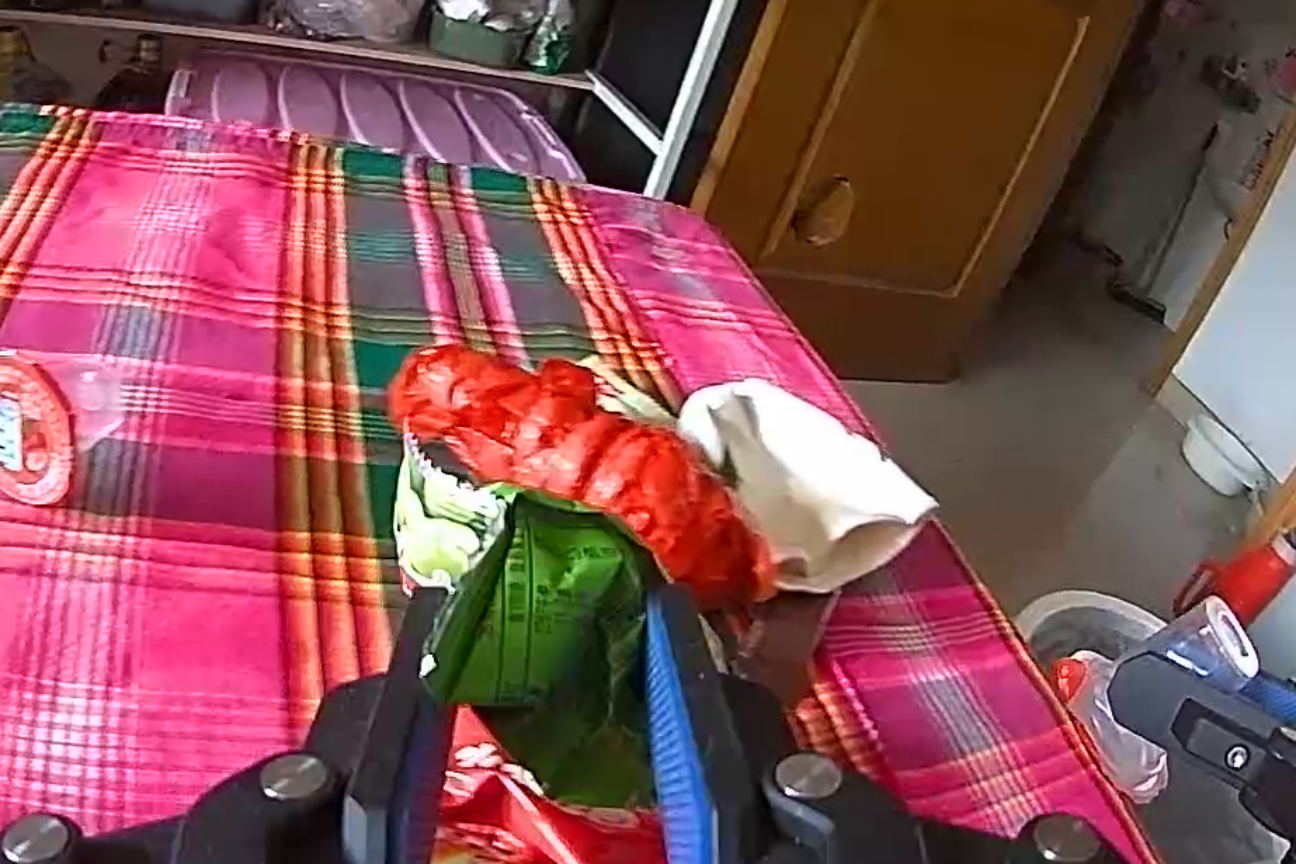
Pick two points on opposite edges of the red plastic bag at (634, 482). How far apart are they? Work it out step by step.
Actual size ≈ 12.9 cm
Endpoints: (414, 354), (772, 563)
Size in the image = √((772 − 414)² + (563 − 354)²) = 415 px
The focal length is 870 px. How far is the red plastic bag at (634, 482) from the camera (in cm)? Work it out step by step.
Distance = focal length × actual size / size in the image = 870 × 12.9 / 415 = 27.0 cm
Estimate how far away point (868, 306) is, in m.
1.466
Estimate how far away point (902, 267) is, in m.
1.435
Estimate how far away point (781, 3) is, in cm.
105.3
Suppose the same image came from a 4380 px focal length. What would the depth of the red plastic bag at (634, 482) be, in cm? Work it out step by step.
Distance = focal length × actual size / size in the image = 4380 × 12.9 / 415 = 136.1 cm
